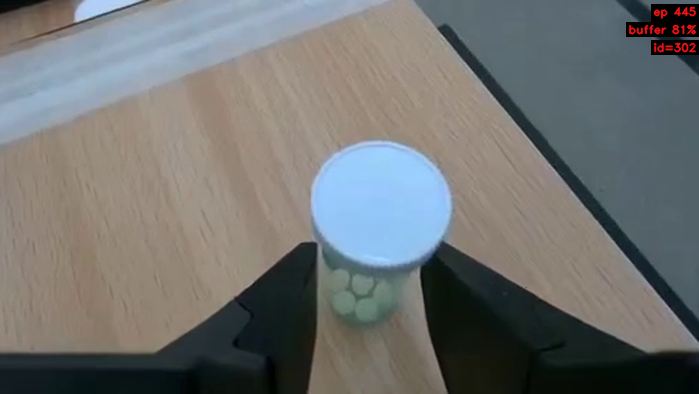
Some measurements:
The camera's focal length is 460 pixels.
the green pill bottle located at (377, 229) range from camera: 3.3 inches
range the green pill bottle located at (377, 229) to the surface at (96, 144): 4.8 inches
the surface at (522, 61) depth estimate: 55.1 inches
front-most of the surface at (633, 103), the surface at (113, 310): the surface at (113, 310)
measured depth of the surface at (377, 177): 3.5 inches
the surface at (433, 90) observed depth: 6.8 inches
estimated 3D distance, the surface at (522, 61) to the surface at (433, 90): 53.9 inches
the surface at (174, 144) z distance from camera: 6.3 inches
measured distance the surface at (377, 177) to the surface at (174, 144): 3.9 inches
